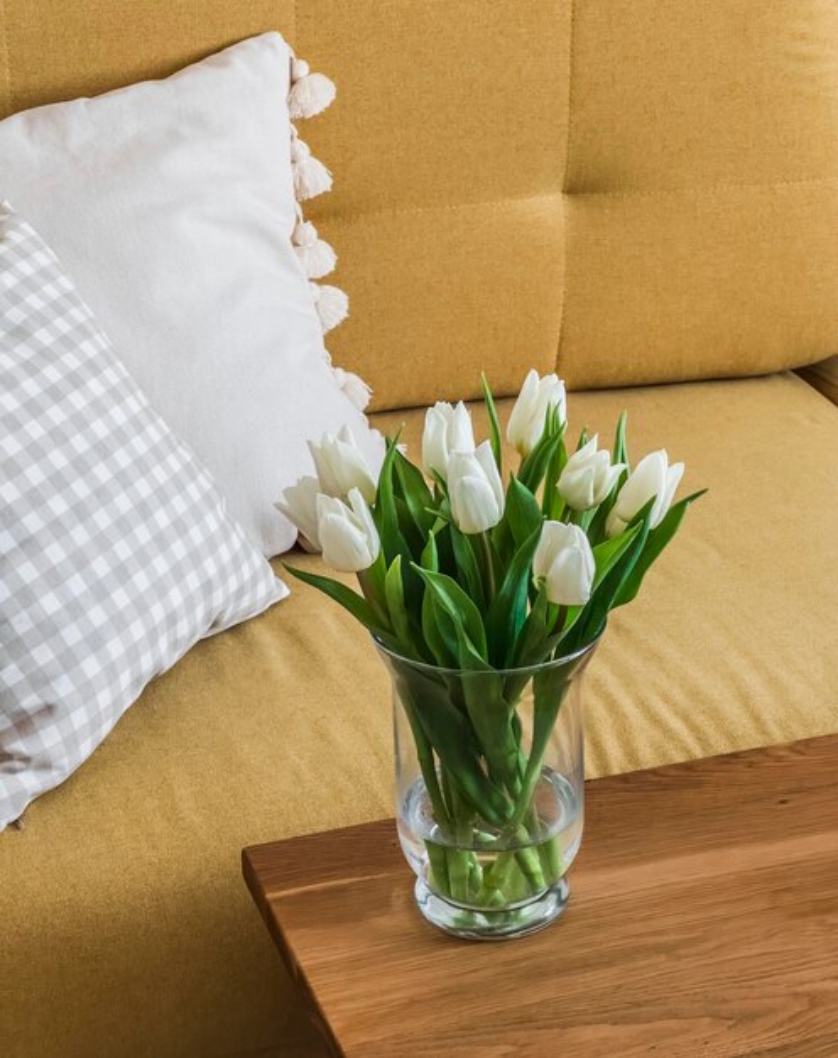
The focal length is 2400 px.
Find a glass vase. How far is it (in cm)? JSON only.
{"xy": [490, 790], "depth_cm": 159.7}
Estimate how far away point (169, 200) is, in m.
2.187
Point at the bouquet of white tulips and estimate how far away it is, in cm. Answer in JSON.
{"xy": [487, 590], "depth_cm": 159.0}
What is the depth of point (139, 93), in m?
2.221
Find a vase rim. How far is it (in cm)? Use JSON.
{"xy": [497, 671], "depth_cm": 152.8}
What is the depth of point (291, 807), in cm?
190.3
